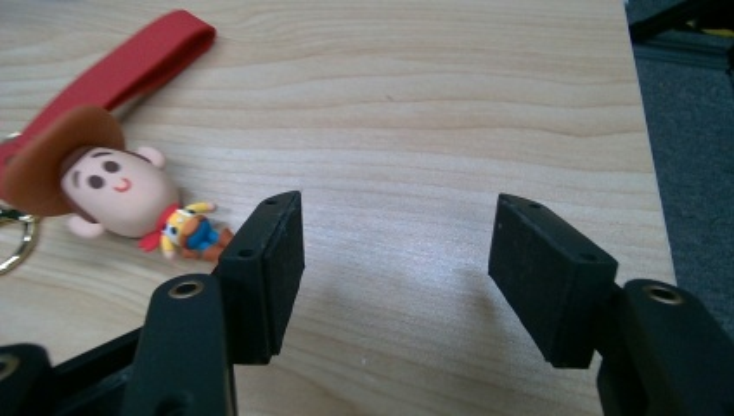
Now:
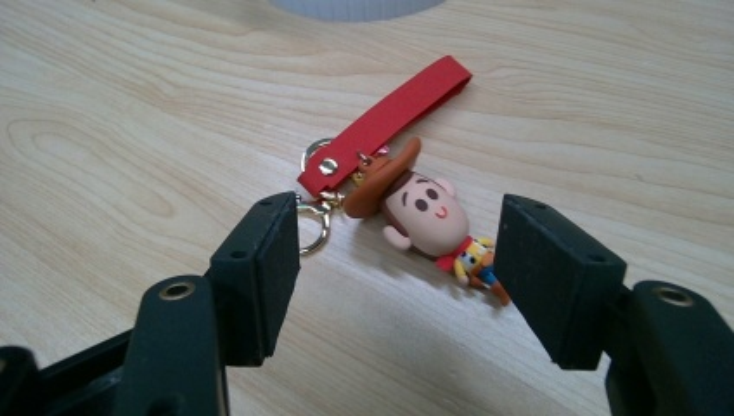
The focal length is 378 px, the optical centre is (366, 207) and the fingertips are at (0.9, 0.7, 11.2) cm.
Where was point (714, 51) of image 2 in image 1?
out of view
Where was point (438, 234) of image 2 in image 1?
[124, 211]
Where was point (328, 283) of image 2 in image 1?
[30, 300]
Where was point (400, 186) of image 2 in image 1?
[70, 166]
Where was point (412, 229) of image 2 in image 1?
[97, 212]
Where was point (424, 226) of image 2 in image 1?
[106, 205]
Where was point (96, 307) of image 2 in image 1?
out of view
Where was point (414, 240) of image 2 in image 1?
[105, 224]
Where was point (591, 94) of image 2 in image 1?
[348, 23]
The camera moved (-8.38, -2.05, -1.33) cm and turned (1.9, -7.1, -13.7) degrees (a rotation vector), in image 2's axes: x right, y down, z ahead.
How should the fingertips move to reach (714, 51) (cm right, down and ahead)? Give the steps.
Same point in image 1: out of view, so can't triangulate
Depth by eye ≈ 21.1 cm
Right of the camera ≈ 19.6 cm
Down from the camera ≈ -8.8 cm
Offset = (right, down, depth) − fingertips = (19.6, -8.8, 21.1) − (0.9, 0.7, 11.2) = (18.7, -9.5, 9.9) cm
If I closed now, would that point be between the fingertips? no
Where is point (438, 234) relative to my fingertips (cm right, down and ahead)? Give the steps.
Same point in image 1: (124, 211)
Lens distortion: small
With the camera's turn undone = (124, 211) rotated by (-1.9, 7.1, 13.7) degrees = (189, 175)
Parallax in x = 189 − 438 = -249 px
Pixels from centre = 189 − 366 = -177 px
Depth = (focal length × move right − pixels from centre × move ahead) / parallax = (378 × (-8.38) − (-177) × (-1.33)) / (-249) = (-3167.64 − 235.41) / (-249) = -3403.05 / (-249) = 13.7 cm
Right of the camera = (x − centre x) × depth / focal length = (438 − 366) × 13.7 / 378 = 2.6 cm
Down from the camera = (y − centre y) × depth / focal length = (234 − 207) × 13.7 / 378 = 1.0 cm
Offset = (right, down, depth) − fingertips = (2.6, 1.0, 13.7) − (0.9, 0.7, 11.2) = (1.7, 0.3, 2.5) cm
If I closed now, would that point be between the fingertips? no
